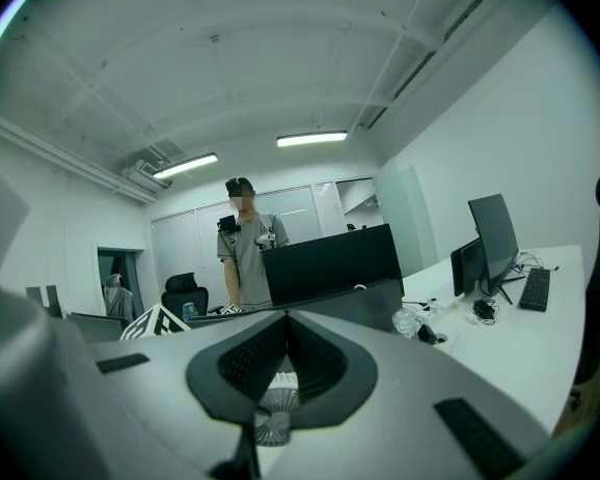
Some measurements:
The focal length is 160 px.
[request] How far is the surface at (288,207) from me, looking through this camera in feet?
[reply] 9.2 feet
[request] From the camera, how far is the surface at (206,222) in feet?
[reply] 8.8 feet
[request] How far back from the lens is the surface at (428,263) in feet?
[reply] 7.0 feet
[request] From the viewpoint of this shot, is the surface at (287,209) under 20 feet away? Yes or no?
[reply] yes
[request] From where this photo was taken, how far away is the surface at (181,117) in feet?
[reply] 5.7 feet
[request] From this vantage point, how far off is the surface at (408,197) in feet?
[reply] 7.3 feet
[request] Length of the straight line joining the surface at (181,117) and the surface at (428,263) in feet?
[reply] 15.3 feet
[request] Please tell me the depth of the surface at (151,270) as seen from the camera. In feet, please.
[reply] 8.2 feet
